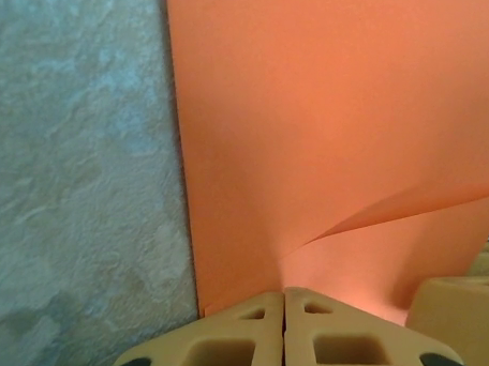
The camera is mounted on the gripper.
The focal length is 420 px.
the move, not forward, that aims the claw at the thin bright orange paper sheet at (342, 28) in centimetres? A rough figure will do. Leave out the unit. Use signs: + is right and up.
[1, 6]
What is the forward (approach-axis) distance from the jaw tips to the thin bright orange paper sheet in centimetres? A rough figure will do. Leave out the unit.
2
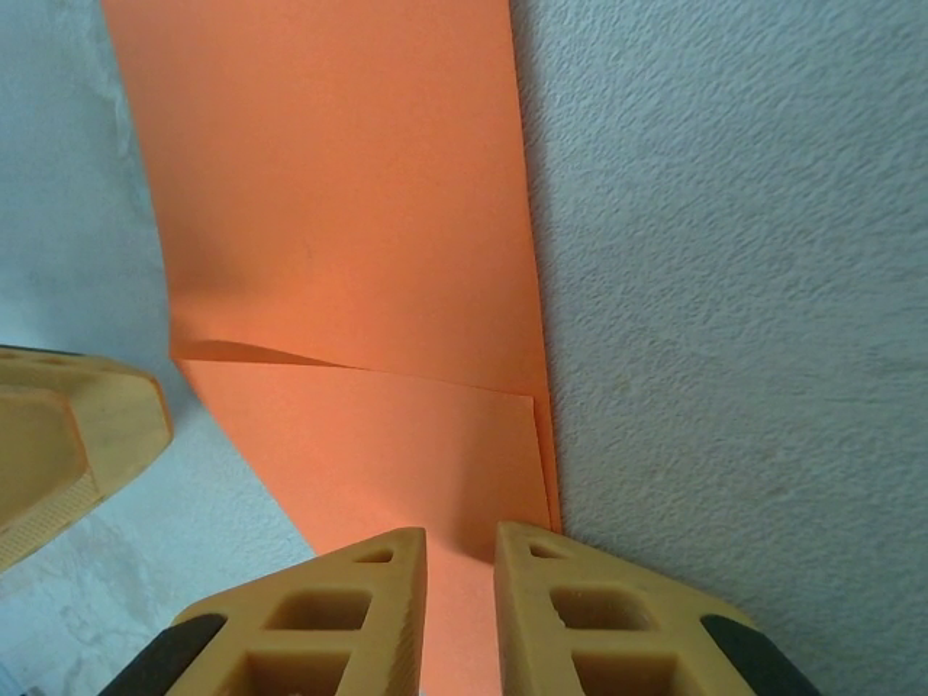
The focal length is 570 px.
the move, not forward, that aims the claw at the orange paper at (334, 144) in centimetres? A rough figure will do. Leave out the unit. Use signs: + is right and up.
[-2, 6]
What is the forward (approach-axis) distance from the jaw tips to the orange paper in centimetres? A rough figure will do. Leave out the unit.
3
